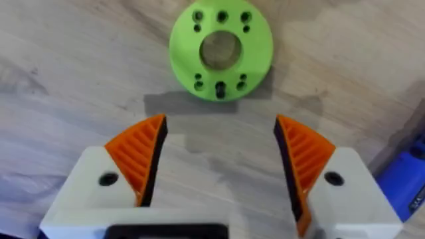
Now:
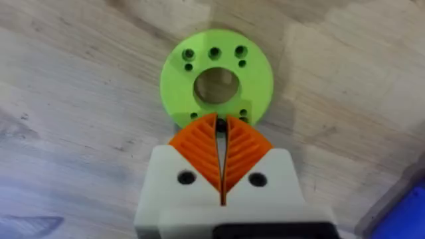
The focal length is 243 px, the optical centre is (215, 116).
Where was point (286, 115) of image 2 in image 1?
[281, 78]
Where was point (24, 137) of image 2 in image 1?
[33, 93]
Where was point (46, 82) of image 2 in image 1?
[57, 37]
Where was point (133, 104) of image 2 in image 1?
[138, 62]
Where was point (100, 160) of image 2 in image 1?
[105, 118]
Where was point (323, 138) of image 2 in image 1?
[315, 102]
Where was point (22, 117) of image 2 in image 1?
[32, 71]
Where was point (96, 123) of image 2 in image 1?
[102, 80]
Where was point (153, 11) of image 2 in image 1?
out of view
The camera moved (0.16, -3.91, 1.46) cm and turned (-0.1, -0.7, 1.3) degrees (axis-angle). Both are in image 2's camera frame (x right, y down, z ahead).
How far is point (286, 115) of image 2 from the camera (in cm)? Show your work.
Same point in image 1: (281, 78)
Lens distortion: small
With the camera's turn undone = (281, 78) rotated by (0.1, 0.7, -1.3) degrees = (283, 76)
Shift in y = 76 - 115 = -39 px
Pixels from centre = 76 - 116 = -40 px
Depth = (focal length * move down - pixels from centre * move ahead) / shift = (243 * (-3.91) - (-40) * 1.46) / (-39) = (-950.13 - (-58.4)) / (-39) = -891.73 / (-39) = 22.9 cm
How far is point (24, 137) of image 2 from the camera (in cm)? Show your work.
Same point in image 1: (33, 93)
Lens distortion: small
With the camera's turn undone = (33, 93) rotated by (0.1, 0.7, -1.3) degrees = (37, 97)
Shift in y = 97 - 137 = -40 px
Pixels from centre = 97 - 116 = -19 px
Depth = (focal length * move down - pixels from centre * move ahead) / shift = (243 * (-3.91) - (-19) * 1.46) / (-40) = (-950.13 - (-27.74)) / (-40) = -922.39 / (-40) = 23.1 cm
